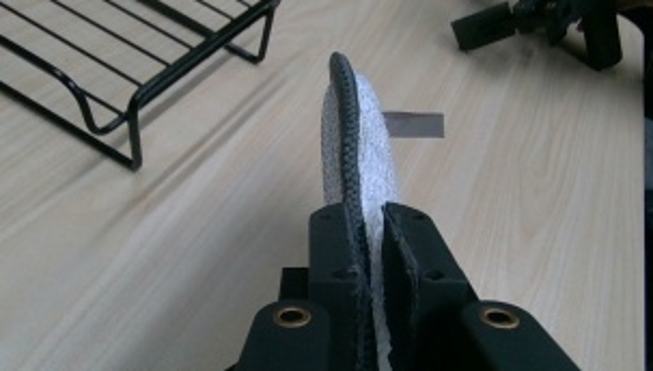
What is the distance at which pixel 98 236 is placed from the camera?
18.6 cm

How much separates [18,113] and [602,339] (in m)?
0.293

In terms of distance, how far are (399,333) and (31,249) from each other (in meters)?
0.156

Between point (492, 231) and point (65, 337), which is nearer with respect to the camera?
point (65, 337)

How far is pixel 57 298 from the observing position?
0.166 metres

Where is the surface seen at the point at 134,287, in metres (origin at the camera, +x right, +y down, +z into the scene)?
(-0.073, 0.039, 0.177)

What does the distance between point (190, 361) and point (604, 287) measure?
0.688ft

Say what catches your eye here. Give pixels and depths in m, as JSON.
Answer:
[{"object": "insole", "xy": [358, 158], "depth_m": 0.130}]

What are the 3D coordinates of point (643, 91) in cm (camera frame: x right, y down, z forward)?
(26.8, -7.9, 39.9)

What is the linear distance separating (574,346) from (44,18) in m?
0.319

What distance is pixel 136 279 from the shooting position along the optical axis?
17.9 cm

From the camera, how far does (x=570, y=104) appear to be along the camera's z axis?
13.69 inches

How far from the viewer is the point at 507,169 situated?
0.924ft

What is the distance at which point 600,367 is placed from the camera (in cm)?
20.9

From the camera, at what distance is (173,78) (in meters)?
0.194

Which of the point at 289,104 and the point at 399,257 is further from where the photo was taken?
the point at 289,104

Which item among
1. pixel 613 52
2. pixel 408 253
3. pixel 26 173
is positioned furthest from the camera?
pixel 613 52

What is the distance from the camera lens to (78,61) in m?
0.244
